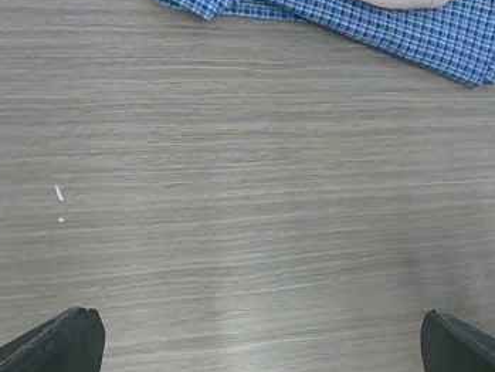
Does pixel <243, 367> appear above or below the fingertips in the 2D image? below
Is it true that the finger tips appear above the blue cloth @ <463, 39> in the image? no
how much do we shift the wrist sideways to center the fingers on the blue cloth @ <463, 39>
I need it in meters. 0.149 meters to the right
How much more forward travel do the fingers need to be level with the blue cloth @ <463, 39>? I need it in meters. approximately 0.311 meters
